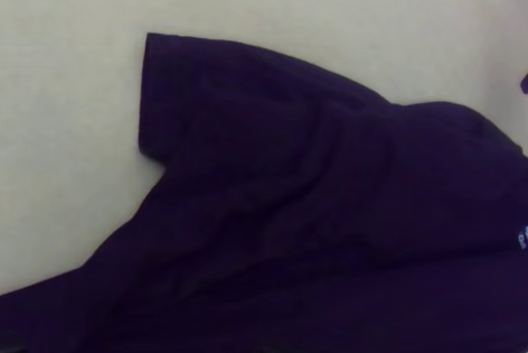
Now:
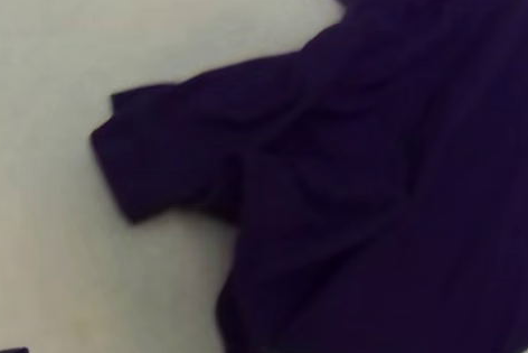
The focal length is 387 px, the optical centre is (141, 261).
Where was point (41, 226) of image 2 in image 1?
[8, 223]
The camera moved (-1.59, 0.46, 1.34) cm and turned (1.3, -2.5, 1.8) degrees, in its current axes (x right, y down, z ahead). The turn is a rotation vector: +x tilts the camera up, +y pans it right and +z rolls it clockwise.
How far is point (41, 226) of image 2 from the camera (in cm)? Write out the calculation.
In image 1: (8, 223)
Lens distortion: too large to triangulate
Estimated depth ≈ 23.2 cm
